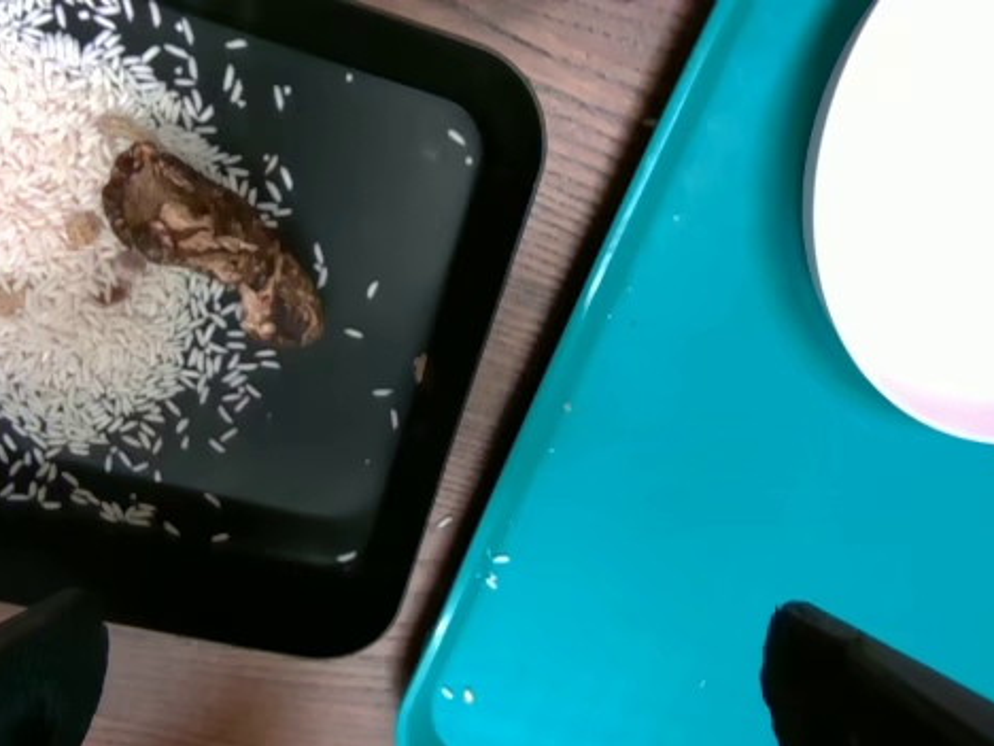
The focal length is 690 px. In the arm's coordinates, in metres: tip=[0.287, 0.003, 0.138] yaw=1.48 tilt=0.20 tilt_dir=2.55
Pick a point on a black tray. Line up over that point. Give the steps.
Black tray: pixel (323, 479)
Where the gripper would land: (393, 368)
Offset right in the image ≈ -0.025 m
Offset up in the image ≈ -0.040 m
Image right, in the arm's axes = (cos(yaw), sin(yaw)) = (cos(1.48), sin(1.48)) = (0.091, 0.996)
Image up, in the arm's axes = (-sin(yaw), cos(yaw)) = (-0.996, 0.091)
Move = offset right × image right + offset up × image up = -0.025 × (0.091, 0.996) + (-0.040) × (-0.996, 0.091) = (0.038, -0.029) m
Goal = tip + move = (0.287, 0.003) + (0.038, -0.029) = (0.325, -0.026) m
Distance to move = √(0.038² + (-0.029)²) = 0.048 m
Lined up already (within 0.02 m)? 0.048 ≥ 0.02, so no
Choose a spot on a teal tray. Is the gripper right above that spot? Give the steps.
Teal tray: pixel (725, 487)
Where the gripper would land: (393, 368)
Offset right in the image ≈ 0.123 m
Offset up in the image ≈ -0.048 m
Image right, in the arm's axes = (cos(yaw), sin(yaw)) = (cos(1.48), sin(1.48)) = (0.091, 0.996)
Image up, in the arm's axes = (-sin(yaw), cos(yaw)) = (-0.996, 0.091)
Move = offset right × image right + offset up × image up = 0.123 × (0.091, 0.996) + (-0.048) × (-0.996, 0.091) = (0.059, 0.118) m
Goal = tip + move = (0.287, 0.003) + (0.059, 0.118) = (0.346, 0.121) m
Distance to move = √(0.059² + 0.118²) = 0.132 m
Lined up (within 0.02 m)? 0.132 ≥ 0.02, so no
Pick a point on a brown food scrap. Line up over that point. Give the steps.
Brown food scrap: pixel (177, 215)
Where the gripper would land: (393, 368)
Offset right in the image ≈ -0.060 m
Offset up in the image ≈ 0.051 m
Image right, in the arm's axes = (cos(yaw), sin(yaw)) = (cos(1.48), sin(1.48)) = (0.091, 0.996)
Image up, in the arm's axes = (-sin(yaw), cos(yaw)) = (-0.996, 0.091)
Move = offset right × image right + offset up × image up = -0.060 × (0.091, 0.996) + 0.051 × (-0.996, 0.091) = (-0.056, -0.055) m
Goal = tip + move = (0.287, 0.003) + (-0.056, -0.055) = (0.231, -0.052) m
Distance to move = √((-0.056)² + (-0.055)²) = 0.078 m
Lined up already (within 0.02 m)? 0.078 ≥ 0.02, so no
